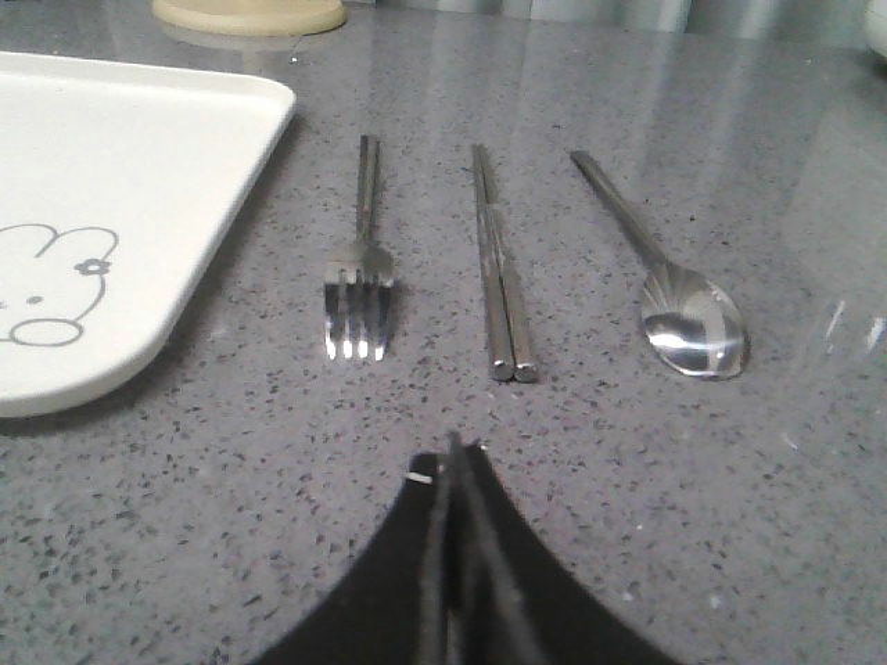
Prompt: What's the approach-axis offset to the silver fork @ (358, 276) from the fingertips?
Response: Approximately 12.3 centimetres.

Prompt: Looking through the gripper camera, what's the vertical distance between the gripper's aim line and the tray @ (130, 162)?
Response: Jog 2.7 centimetres up.

Prompt: To line the hand up with the silver fork @ (358, 276), how far left or right, and how far up or down?
Response: Needs 3.1 centimetres to the left and 0.2 centimetres up to point at the silver fork @ (358, 276).

